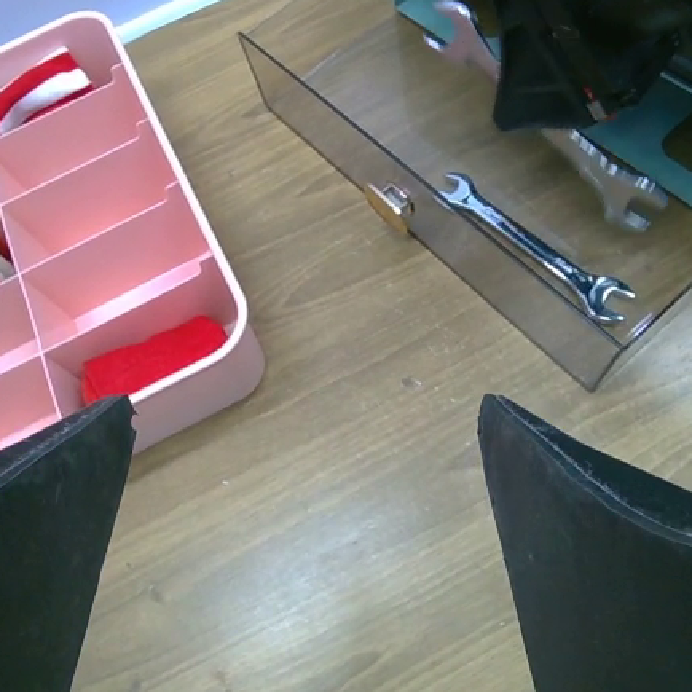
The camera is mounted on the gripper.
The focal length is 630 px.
Check the distance from my fingertips to the wrench at (595, 290). Give it in inches. Use a full sentence. The wrench at (595, 290) is located 11.6 inches from the end effector's fingertips.
Distance the end effector must still advance to come level with the pink tray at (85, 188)? Give it in inches. Use a full sentence. The approach-axis offset between the TCP and the pink tray is 10.4 inches.
To get my fingers lined up with the pink tray, which way and how far do I move sideways? Give it in inches. Use a full sentence. The left/right gap between the gripper fingers and the pink tray measures 6.2 inches to the left.
